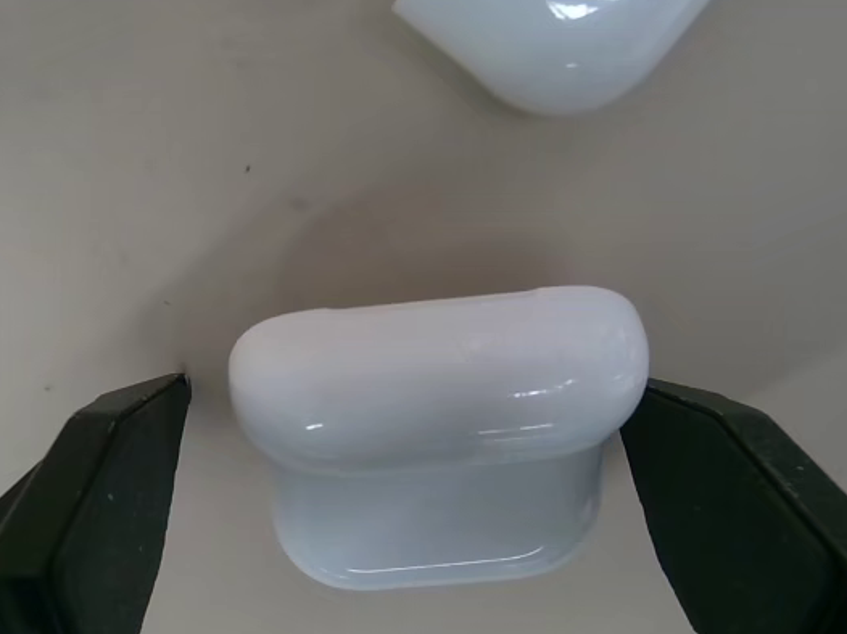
Input: Measured side to side, is the white case larger than 0.021 metres? Return a boolean.
Output: True
Input: how far away is the white case from the camera in this shot
Output: 0.074 metres
